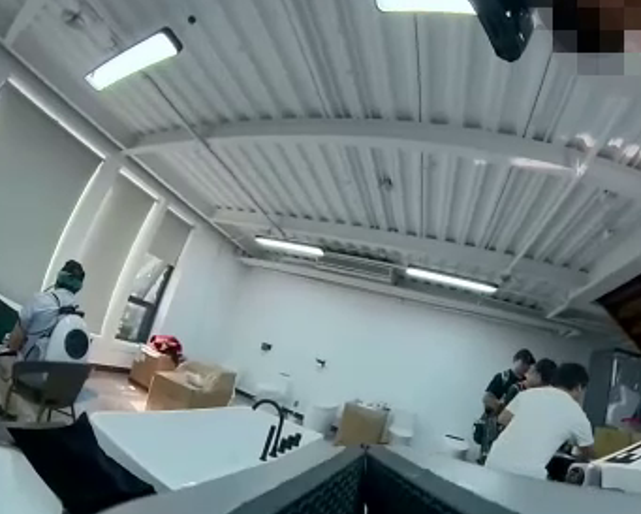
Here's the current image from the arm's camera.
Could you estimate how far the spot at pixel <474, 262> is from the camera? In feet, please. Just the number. 10.1
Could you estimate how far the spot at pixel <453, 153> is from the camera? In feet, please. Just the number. 6.1
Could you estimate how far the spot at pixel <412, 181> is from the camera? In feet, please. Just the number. 8.5
